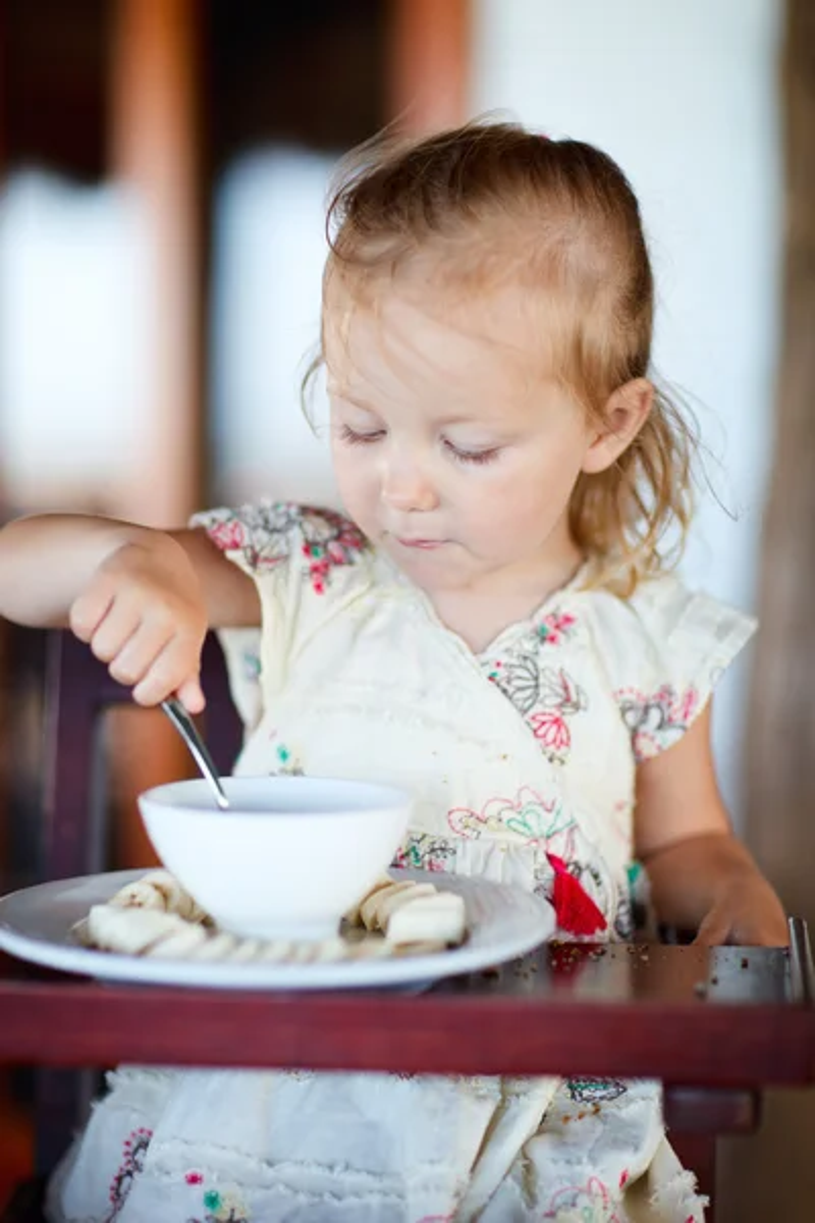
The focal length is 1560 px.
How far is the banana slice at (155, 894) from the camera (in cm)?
89.0
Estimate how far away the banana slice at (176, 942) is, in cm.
78.7
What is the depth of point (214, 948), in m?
0.79
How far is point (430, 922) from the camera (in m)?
0.81
